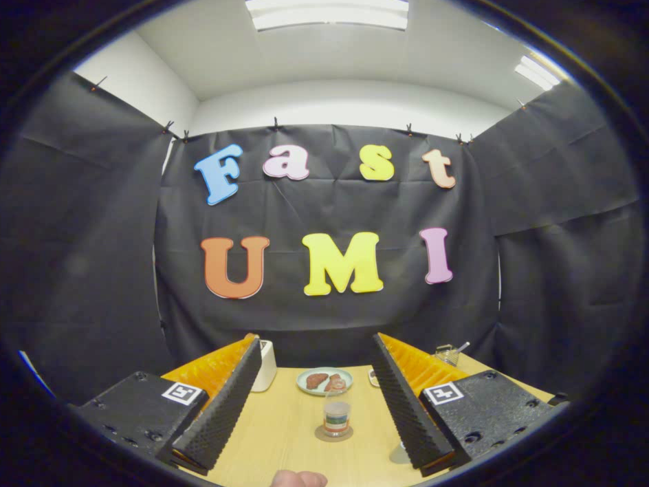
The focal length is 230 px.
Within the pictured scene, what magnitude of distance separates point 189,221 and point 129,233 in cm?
31.3

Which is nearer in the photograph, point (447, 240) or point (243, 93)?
point (447, 240)

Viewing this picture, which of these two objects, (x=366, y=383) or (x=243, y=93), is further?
(x=243, y=93)

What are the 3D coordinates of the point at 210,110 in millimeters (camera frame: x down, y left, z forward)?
(-1268, 913, 1350)

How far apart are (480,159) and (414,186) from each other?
633mm

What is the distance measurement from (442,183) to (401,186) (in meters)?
0.28

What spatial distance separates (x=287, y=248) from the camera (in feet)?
3.12

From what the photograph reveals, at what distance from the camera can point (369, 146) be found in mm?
1137

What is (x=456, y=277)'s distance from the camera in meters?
1.00

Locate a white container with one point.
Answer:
(265, 364)

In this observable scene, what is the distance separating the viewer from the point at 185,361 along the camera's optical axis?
764mm

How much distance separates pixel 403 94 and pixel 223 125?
59.53 inches

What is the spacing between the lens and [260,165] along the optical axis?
3.442ft

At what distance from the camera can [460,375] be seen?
7.7 centimetres

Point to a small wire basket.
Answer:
(449,355)

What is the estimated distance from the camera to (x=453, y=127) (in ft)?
4.48

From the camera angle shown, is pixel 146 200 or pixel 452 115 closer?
pixel 146 200

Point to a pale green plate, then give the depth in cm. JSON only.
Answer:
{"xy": [320, 388], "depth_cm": 58.7}

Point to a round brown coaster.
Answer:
(320, 433)

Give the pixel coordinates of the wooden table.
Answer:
(274, 437)

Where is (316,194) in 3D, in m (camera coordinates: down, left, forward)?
(-0.264, 0.036, 1.030)

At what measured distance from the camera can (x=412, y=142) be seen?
1.19m
